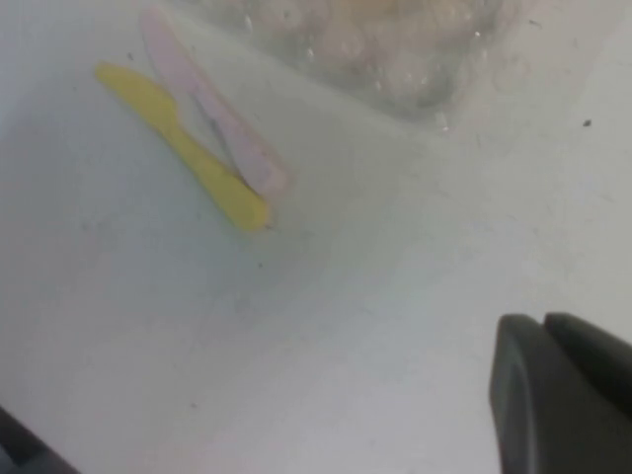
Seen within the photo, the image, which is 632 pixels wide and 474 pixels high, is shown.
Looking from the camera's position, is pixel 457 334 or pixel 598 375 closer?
pixel 598 375

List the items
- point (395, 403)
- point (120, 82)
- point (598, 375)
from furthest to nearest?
point (120, 82), point (395, 403), point (598, 375)

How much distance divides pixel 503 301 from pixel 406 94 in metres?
0.140

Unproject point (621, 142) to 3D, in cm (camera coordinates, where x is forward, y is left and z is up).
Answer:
(33.3, -17.3, 5.6)

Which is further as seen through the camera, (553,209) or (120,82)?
(120,82)

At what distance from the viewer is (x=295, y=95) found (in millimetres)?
391

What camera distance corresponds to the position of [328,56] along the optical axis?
1.283 feet

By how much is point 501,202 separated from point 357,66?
0.127m

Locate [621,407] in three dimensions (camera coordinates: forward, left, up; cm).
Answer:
(8.5, -4.4, -2.3)

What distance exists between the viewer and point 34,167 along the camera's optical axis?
0.436 meters

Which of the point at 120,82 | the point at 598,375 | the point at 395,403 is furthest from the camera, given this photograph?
the point at 120,82

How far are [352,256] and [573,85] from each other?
6.34 inches

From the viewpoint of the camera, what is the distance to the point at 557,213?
1.091 feet

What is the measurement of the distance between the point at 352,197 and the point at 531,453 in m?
0.299

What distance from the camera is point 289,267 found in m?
0.366

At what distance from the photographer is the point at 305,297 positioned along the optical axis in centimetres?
35.9

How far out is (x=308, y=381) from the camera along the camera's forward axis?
0.347 metres

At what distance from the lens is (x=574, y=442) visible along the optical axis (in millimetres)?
70

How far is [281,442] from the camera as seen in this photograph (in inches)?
13.49

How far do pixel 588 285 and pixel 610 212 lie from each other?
0.138 ft

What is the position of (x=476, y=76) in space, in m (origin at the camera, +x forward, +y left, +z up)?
(0.363, -0.102, 0.101)

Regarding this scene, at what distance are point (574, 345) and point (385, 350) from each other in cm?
24.4
